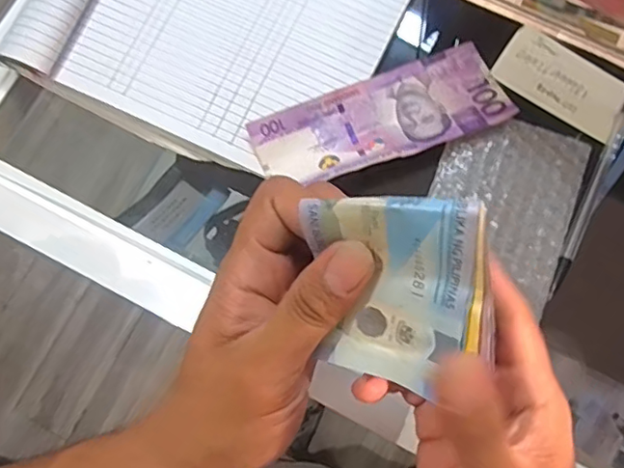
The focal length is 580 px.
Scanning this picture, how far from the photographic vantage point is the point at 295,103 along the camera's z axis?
1.214 ft

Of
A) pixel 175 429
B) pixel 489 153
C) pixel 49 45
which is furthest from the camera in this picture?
pixel 49 45

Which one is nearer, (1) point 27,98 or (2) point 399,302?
(2) point 399,302

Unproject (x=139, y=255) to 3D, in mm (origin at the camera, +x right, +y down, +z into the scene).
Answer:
(-103, 14, 369)

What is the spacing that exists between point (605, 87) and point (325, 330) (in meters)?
0.261

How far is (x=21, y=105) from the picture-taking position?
0.425 m

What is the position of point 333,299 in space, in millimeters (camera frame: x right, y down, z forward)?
(9, 26, 227)

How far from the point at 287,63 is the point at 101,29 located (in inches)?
4.81

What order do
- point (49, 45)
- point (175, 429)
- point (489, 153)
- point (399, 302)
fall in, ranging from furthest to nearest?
1. point (49, 45)
2. point (489, 153)
3. point (175, 429)
4. point (399, 302)

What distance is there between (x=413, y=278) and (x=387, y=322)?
24 millimetres

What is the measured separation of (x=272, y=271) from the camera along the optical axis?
0.796 ft

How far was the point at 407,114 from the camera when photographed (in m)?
0.371

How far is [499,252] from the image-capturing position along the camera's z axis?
34.3 cm

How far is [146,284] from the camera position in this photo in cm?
37.0

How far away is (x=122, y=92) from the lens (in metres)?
0.387

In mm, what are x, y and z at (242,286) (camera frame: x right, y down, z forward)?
(-27, 21, 239)

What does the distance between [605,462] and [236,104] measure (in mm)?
632

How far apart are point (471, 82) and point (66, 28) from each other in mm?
261

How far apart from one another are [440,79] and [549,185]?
0.322 ft

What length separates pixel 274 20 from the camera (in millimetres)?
390

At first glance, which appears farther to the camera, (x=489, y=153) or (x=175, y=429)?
(x=489, y=153)

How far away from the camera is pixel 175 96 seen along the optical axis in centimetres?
38.4

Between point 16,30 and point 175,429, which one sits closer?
point 175,429
